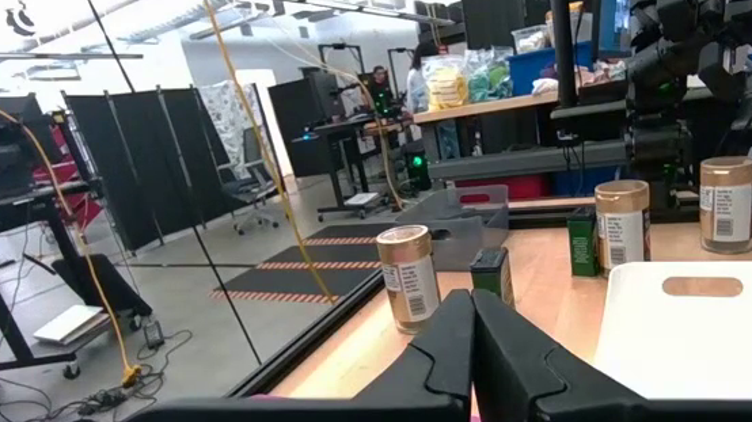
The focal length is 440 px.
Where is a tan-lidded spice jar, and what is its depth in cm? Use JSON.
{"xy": [622, 196], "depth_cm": 48.6}
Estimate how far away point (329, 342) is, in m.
0.504
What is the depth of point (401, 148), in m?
5.206
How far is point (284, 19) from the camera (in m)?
5.351
